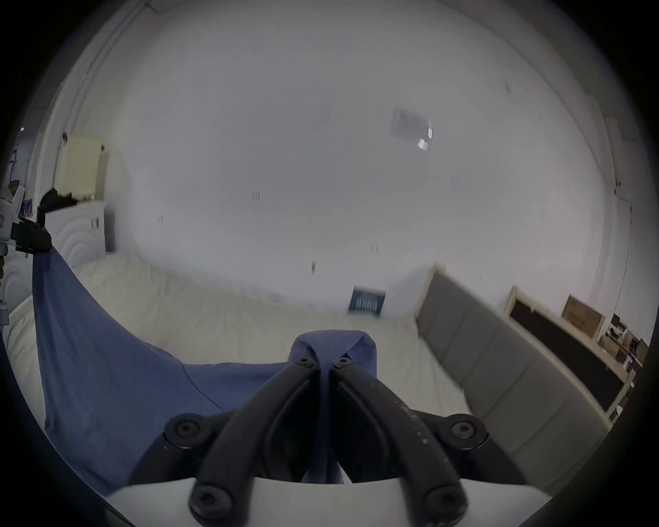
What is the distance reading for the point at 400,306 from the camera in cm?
102.4

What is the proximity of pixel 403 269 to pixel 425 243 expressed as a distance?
178 mm

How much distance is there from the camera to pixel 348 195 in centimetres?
86.5

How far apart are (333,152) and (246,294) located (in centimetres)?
79.9

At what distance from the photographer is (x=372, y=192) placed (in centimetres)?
86.3

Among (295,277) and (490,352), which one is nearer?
(490,352)

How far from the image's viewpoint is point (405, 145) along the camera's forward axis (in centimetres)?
79.5

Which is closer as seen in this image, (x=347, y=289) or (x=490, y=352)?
(x=490, y=352)

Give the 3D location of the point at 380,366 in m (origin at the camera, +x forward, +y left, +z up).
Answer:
(0.602, -0.177, -0.354)

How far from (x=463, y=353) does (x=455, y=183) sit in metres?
0.836

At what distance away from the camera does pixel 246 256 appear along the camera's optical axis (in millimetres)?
929

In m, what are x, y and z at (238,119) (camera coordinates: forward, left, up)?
(0.728, 0.458, 0.727)

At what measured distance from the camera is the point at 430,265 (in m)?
0.965

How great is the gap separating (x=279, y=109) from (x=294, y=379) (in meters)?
1.053

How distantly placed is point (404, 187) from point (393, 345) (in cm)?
72.4

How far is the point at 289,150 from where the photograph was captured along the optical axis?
796 millimetres

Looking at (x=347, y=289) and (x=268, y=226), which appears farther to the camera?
(x=347, y=289)

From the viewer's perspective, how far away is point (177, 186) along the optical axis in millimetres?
810

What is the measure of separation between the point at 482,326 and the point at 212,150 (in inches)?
54.18

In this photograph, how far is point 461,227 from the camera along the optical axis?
0.909 metres

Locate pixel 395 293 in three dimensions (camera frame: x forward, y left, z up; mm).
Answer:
(1004, -353, -160)
